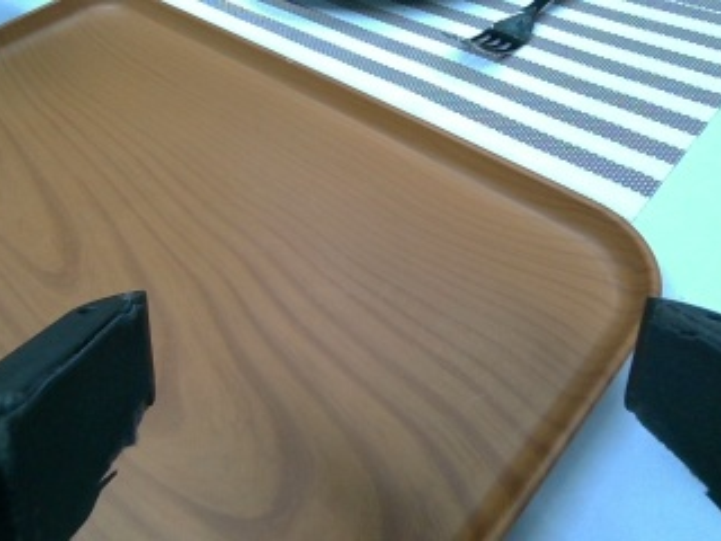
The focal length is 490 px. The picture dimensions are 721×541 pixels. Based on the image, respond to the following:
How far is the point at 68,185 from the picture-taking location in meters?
0.22

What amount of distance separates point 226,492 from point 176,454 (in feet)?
0.07

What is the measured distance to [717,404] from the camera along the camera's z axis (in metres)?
0.07

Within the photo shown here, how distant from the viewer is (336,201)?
197 mm

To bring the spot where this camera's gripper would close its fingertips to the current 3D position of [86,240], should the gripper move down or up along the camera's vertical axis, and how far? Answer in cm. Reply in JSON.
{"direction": "up", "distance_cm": 1.9}

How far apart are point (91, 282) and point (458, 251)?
0.456 feet

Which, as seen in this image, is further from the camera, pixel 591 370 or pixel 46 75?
pixel 46 75

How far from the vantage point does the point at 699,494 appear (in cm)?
12.9

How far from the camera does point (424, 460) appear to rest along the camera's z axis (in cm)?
13.7

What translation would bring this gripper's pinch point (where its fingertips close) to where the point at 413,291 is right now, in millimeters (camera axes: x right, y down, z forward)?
(14, 1, 57)

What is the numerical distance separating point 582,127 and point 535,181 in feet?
0.19

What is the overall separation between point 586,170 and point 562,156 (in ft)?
0.04

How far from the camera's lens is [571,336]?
0.15m

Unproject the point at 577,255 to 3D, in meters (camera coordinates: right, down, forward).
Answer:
(0.075, -0.005, 0.173)

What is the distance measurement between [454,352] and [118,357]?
0.346 feet

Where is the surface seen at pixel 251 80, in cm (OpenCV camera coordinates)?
(-5.7, -10.0, 25.4)

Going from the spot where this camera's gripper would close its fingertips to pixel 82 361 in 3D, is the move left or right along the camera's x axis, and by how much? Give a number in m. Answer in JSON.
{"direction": "left", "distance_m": 0.043}

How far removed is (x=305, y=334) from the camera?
163 mm

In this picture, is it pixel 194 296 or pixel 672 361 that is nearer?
pixel 672 361

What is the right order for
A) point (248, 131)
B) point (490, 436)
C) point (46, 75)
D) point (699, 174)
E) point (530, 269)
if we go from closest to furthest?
point (490, 436) < point (530, 269) < point (699, 174) < point (248, 131) < point (46, 75)

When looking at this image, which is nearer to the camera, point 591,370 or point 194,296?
point 591,370

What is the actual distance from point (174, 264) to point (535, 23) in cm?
23.0

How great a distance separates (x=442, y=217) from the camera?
188 mm

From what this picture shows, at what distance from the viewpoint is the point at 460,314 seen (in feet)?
0.54

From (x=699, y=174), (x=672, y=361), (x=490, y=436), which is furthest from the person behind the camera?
(x=699, y=174)

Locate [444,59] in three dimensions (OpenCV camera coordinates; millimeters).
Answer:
(44, -110, 258)

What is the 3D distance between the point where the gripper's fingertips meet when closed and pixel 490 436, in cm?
5.8
